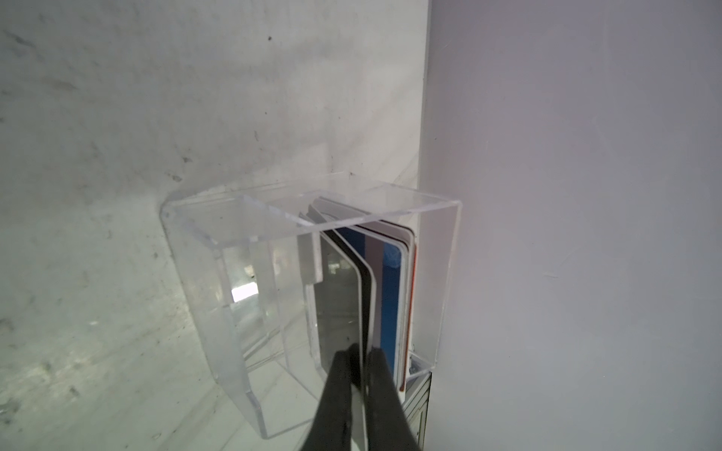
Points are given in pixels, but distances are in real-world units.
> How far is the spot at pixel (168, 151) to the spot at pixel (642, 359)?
396 millimeters
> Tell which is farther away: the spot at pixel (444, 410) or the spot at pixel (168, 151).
The spot at pixel (444, 410)
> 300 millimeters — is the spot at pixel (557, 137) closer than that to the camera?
Yes
